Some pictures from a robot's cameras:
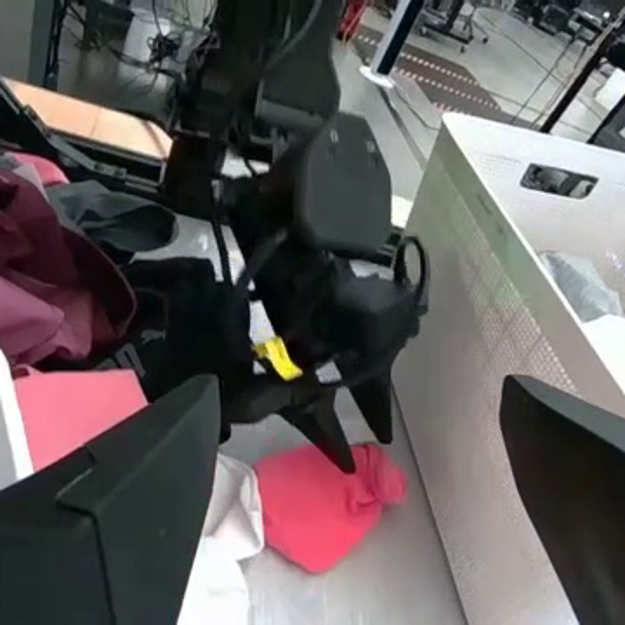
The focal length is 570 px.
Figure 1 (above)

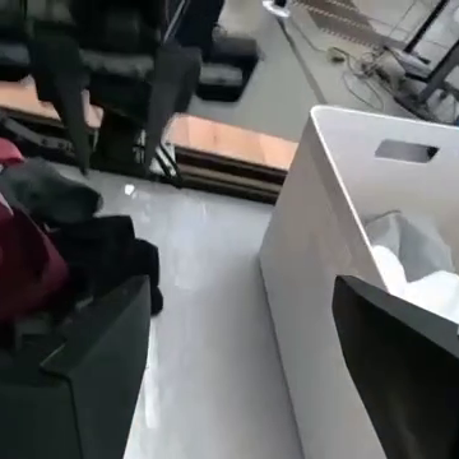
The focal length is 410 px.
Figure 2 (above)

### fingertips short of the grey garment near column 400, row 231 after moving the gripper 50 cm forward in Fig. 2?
Nope.

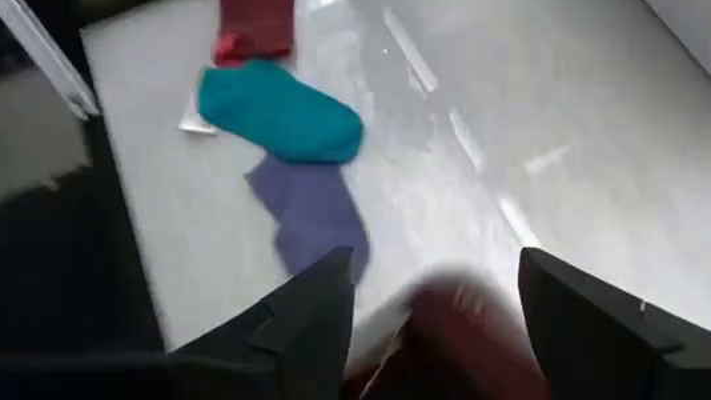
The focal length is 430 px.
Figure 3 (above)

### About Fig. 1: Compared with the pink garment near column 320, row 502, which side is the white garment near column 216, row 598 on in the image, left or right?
Left.

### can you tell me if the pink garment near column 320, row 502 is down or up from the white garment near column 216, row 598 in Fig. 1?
Up.

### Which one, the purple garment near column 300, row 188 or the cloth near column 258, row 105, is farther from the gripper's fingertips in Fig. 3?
The cloth.

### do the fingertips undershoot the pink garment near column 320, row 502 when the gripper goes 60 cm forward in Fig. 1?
Nope.

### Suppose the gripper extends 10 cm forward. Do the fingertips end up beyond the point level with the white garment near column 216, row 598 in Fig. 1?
Nope.

